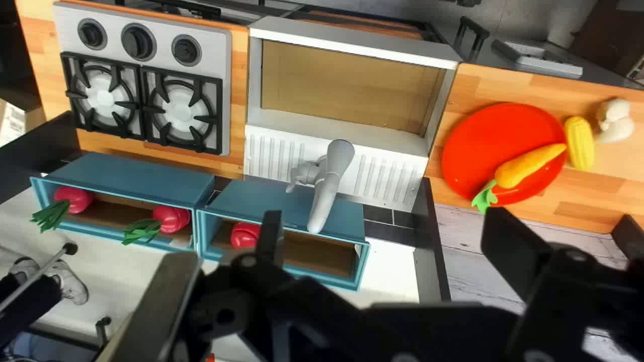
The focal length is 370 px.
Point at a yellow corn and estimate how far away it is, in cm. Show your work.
Pixel: (580, 143)
Endpoints: (576, 116), (585, 169)
Size in the image = √((585 − 576)² + (169 − 116)²) = 54 px
Real size ≈ 8.8 cm
Distance = focal length × real size / size in the image = 370 × 8.8 / 54 = 60.3 cm
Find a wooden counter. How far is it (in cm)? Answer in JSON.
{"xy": [604, 186], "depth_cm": 62.2}
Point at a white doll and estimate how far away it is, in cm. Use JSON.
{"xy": [616, 122], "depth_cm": 55.5}
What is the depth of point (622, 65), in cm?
80.7
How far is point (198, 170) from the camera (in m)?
0.769
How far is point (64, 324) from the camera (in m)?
2.449
